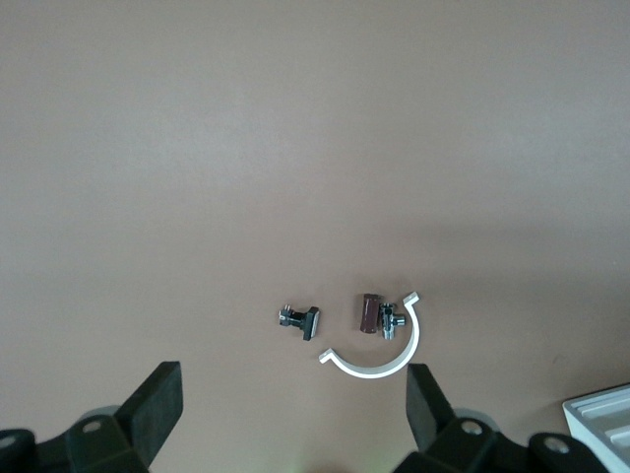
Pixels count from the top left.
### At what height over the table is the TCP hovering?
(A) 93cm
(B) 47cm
(B)

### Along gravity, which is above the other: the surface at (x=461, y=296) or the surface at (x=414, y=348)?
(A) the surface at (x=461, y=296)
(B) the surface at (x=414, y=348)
(B)

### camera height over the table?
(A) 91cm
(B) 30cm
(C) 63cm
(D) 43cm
(C)

